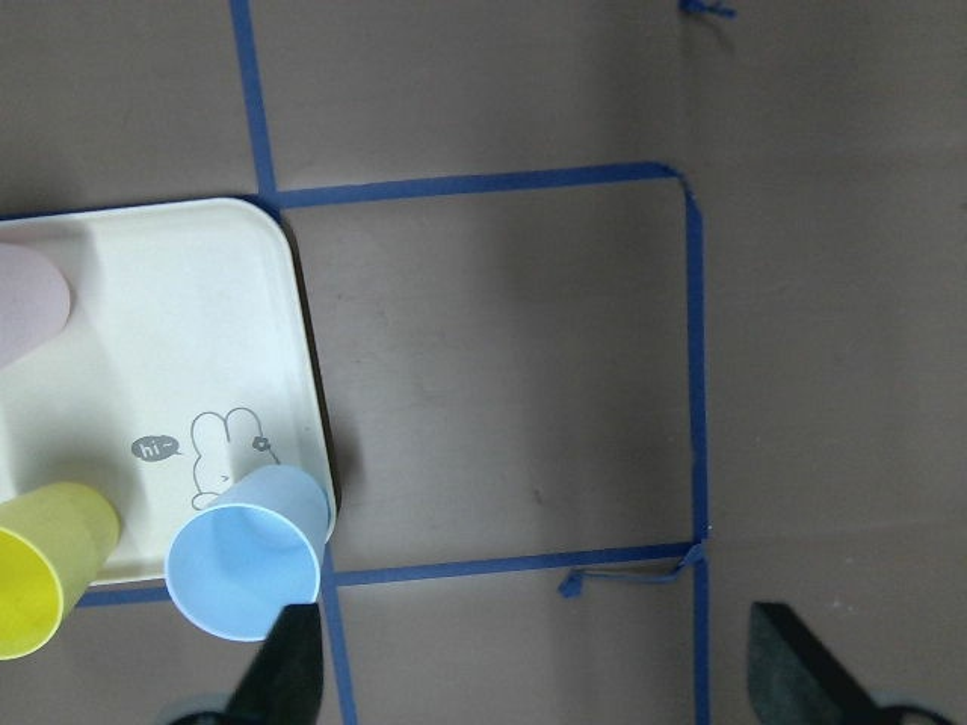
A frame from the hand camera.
end effector to the light-blue cup near (247, 558) axial - 9.5 inches
the light-blue cup near (247, 558) lateral side - left
